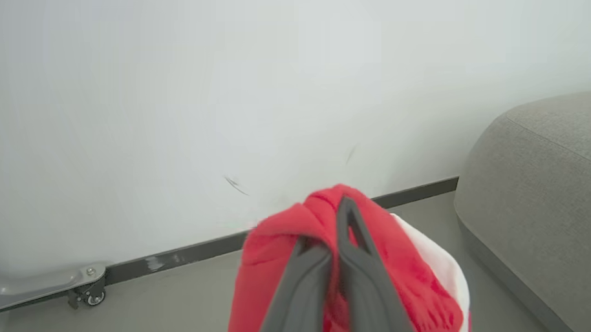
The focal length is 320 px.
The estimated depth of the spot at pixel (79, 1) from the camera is 49 centimetres.
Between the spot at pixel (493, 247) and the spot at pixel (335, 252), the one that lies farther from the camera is the spot at pixel (493, 247).
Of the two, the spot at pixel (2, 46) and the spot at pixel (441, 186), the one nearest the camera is the spot at pixel (2, 46).
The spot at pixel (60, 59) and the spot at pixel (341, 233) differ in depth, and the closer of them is the spot at pixel (341, 233).
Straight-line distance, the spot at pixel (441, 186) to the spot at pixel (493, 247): 35 centimetres.
